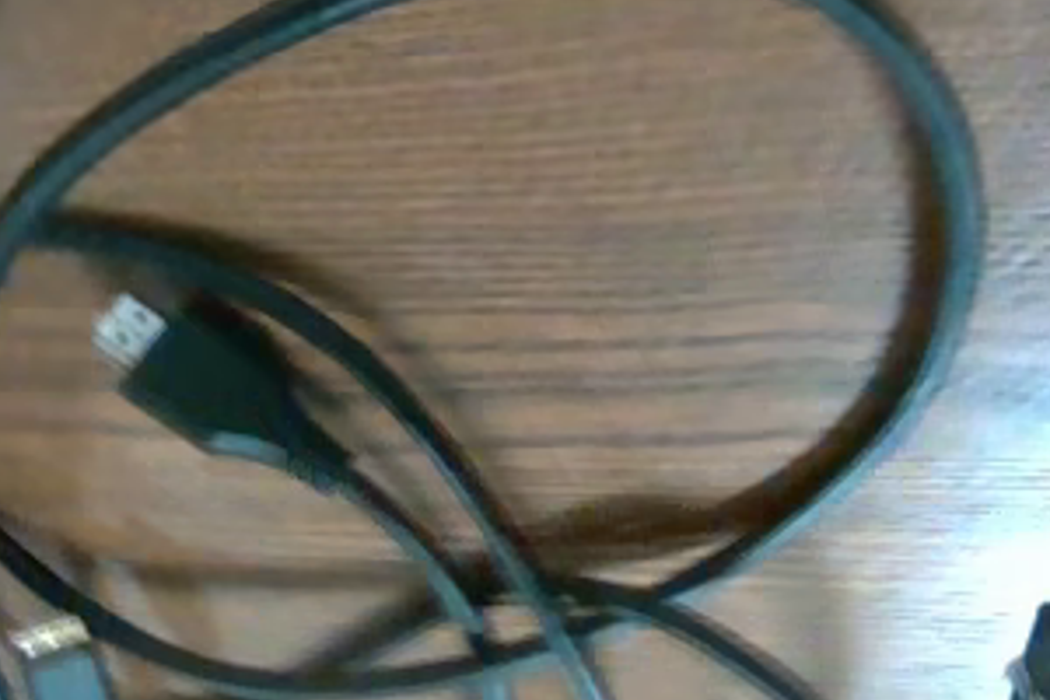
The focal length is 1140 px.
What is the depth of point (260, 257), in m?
0.21
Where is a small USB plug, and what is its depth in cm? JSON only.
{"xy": [208, 372], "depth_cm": 21.6}
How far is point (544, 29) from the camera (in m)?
0.19
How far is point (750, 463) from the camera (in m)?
0.20
